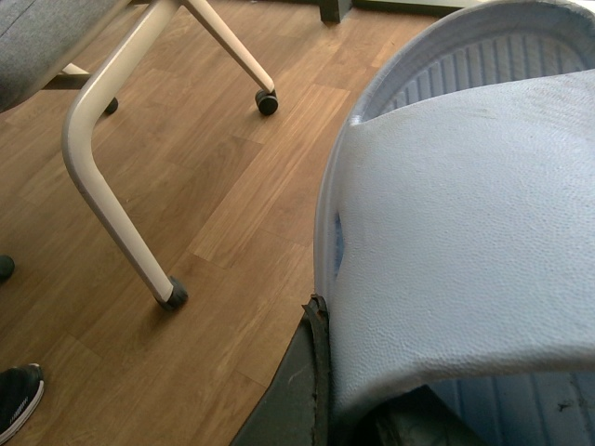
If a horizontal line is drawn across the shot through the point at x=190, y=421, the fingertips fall above it.
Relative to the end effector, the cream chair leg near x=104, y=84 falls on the left.
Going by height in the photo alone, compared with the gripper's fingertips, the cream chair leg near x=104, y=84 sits higher.
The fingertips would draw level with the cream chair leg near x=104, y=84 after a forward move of 37 cm.
